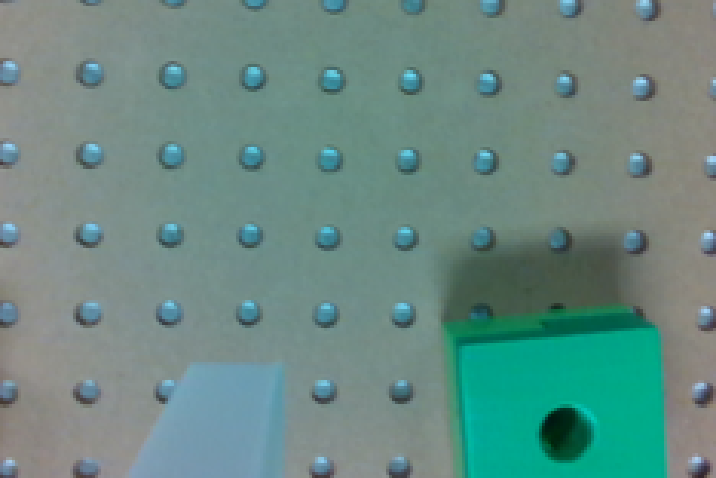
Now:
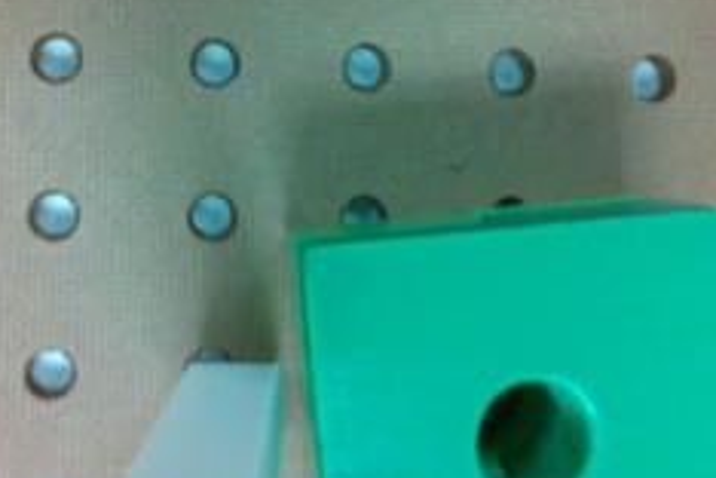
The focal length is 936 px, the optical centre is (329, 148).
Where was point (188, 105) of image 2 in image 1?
[392, 259]
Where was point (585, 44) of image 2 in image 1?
[599, 225]
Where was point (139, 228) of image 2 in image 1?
[368, 320]
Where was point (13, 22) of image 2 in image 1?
[308, 221]
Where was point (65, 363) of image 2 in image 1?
[333, 386]
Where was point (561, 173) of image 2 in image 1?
[585, 292]
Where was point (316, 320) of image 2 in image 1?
[465, 379]
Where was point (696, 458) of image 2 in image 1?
[642, 444]
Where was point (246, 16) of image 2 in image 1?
[421, 214]
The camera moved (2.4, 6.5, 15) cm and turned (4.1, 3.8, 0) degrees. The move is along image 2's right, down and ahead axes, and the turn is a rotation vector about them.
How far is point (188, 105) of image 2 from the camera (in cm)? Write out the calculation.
In image 1: (392, 259)
Lens distortion: small
Without the rotation = (392, 259) rotated by (-4.1, -3.8, 0) degrees = (330, 327)
Disparity in y = 327 - 105 = 222 px
Pixels from centre = 327 - 148 = 179 px
Depth = (focal length * move down - pixels from centre * move ahead) / disparity = (936 * 6.5 - 179 * 15) / 222 = (6084 - 2685) / 222 = 3399 / 222 = 15.3 cm
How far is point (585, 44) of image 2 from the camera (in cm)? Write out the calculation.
In image 1: (599, 225)
Lens distortion: small
Without the rotation = (599, 225) rotated by (-4.1, -3.8, 0) degrees = (535, 291)
Disparity in y = 291 - 44 = 247 px
Pixels from centre = 291 - 148 = 143 px
Depth = (focal length * move down - pixels from centre * move ahead) / disparity = (936 * 6.5 - 143 * 15) / 247 = (6084 - 2145) / 247 = 3939 / 247 = 15.9 cm
